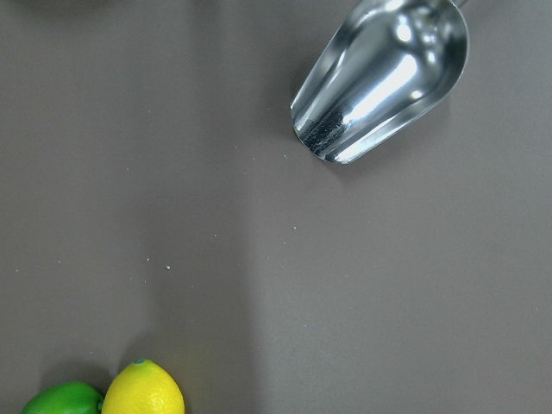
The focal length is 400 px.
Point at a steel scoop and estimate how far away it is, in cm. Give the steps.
Pixel: (384, 78)
Edge pixels: (334, 35), (431, 108)
Size in pixels = √((431 − 334)² + (108 − 35)²) = 121 px
Physical size ≈ 9.5 cm
Depth = focal length × physical size ÷ size in pixels = 400 × 9.5 ÷ 121 = 31.4 cm
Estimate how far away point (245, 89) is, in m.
0.347
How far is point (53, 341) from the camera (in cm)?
36.9
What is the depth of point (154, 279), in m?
0.360
